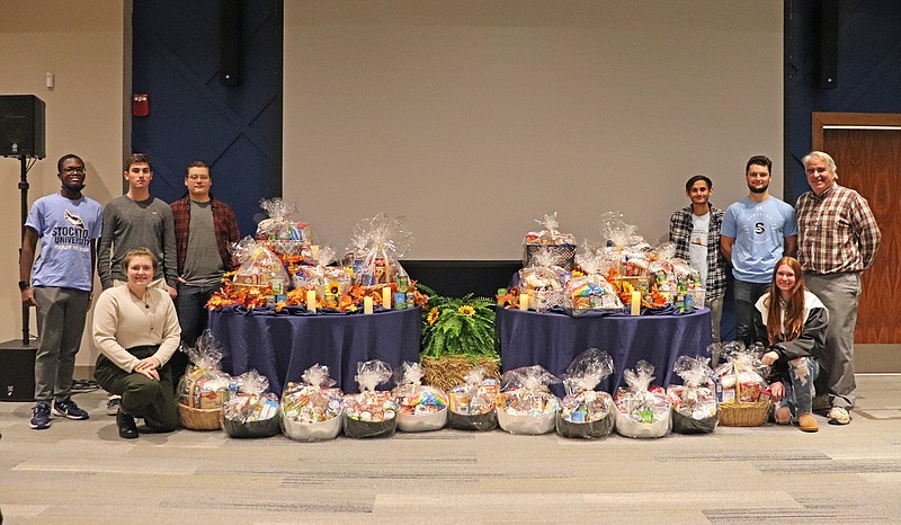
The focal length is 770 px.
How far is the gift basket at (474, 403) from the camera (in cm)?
412.5
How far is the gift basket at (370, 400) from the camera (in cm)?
398.0
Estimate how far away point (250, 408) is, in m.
3.95
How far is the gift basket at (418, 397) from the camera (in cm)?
410.2
